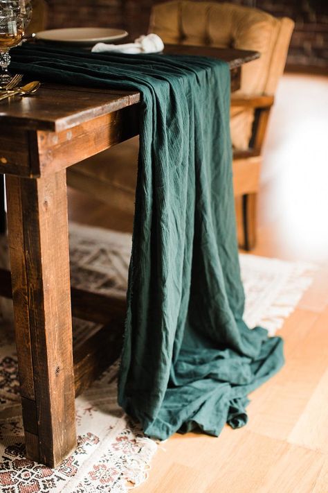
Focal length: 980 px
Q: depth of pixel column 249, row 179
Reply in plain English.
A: Approximately 338 centimeters.
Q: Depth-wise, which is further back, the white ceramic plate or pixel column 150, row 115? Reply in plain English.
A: The white ceramic plate is the farther one.
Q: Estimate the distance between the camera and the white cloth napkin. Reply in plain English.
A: Somewhere near 265 centimeters.
